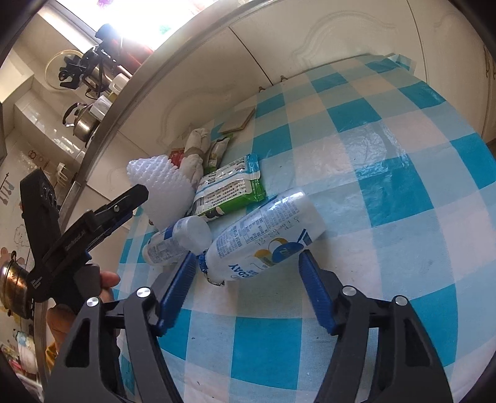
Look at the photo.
If the large bottle at <266, 235> tows the small bottle at <176, 238> behind it, which way is the pair heading in the image, left or right?
Options: left | right
right

Which side of the small bottle at <176, 238> needs a block so the large bottle at <266, 235> can't slide sideways into it, right or left, from the camera's view?
Options: right | left
right

